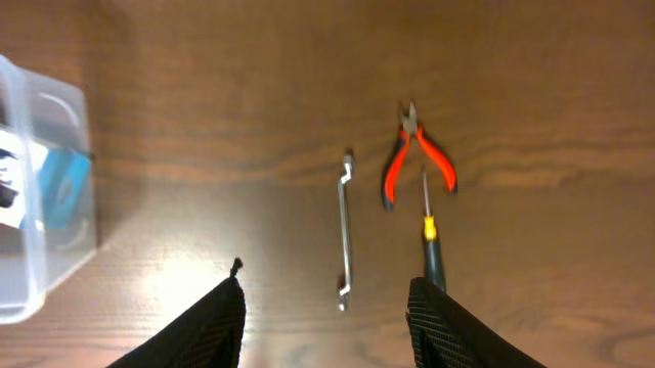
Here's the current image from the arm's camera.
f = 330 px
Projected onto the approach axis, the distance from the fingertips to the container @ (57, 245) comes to 192 millimetres.
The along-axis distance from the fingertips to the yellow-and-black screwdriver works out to 224 millimetres.
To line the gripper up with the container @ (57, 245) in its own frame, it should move 261 millimetres to the left and 118 millimetres down.
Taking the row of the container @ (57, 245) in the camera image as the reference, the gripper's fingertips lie below it.
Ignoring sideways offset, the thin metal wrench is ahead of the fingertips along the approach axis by 247 millimetres.
